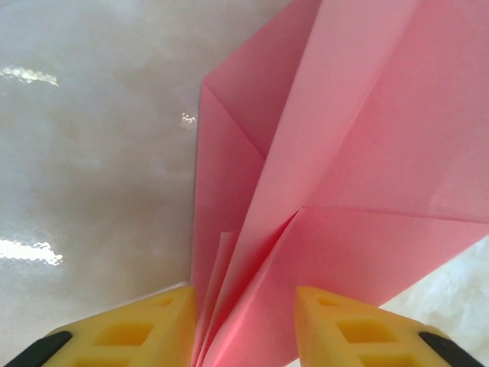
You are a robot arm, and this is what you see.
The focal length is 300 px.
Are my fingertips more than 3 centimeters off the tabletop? No.
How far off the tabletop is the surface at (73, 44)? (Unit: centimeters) Roughly 0.0 centimeters.
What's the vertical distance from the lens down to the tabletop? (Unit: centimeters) Roughly 8.8 centimeters.
